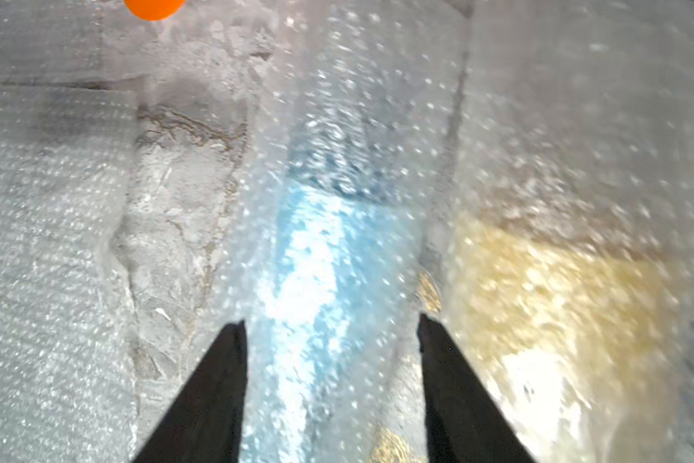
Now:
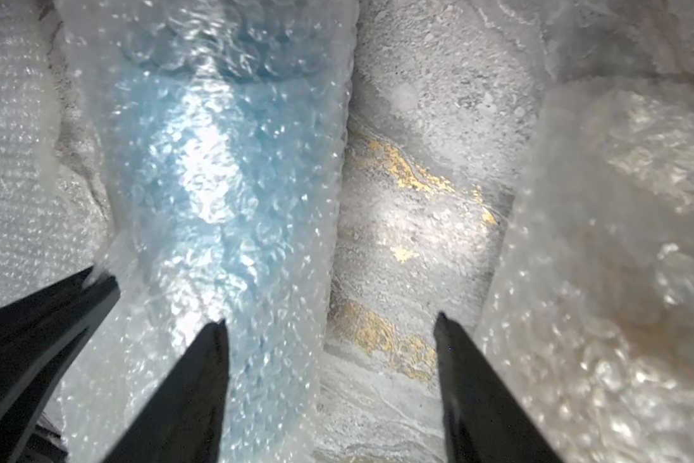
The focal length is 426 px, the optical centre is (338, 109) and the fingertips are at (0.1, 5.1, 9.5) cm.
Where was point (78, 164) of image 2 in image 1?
[123, 256]
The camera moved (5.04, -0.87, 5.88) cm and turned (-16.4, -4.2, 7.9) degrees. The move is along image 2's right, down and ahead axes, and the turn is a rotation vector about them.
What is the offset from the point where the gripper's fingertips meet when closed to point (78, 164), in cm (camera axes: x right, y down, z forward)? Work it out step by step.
Same point in image 1: (123, 256)
Lens distortion: small
With the camera's turn undone = (123, 256) rotated by (16.4, 4.2, -7.9) degrees = (184, 150)
Disparity in x = 184 - 78 = 106 px
Pixels from centre = 184 - 338 = -154 px
Depth = (focal length * move right - pixels from centre * move ahead) / disparity = (426 * 5.04 - (-154) * 5.88) / 106 = (2147.04 - (-905.52)) / 106 = 3052.56 / 106 = 28.8 cm
Right of the camera ≈ -17.5 cm
Down from the camera ≈ 3.5 cm
Offset = (right, down, depth) - fingertips = (-17.5, 3.5, 28.8) - (0.1, 5.1, 9.5) = (-17.6, -1.6, 19.3) cm
If I closed now, would that point be between the fingertips? no
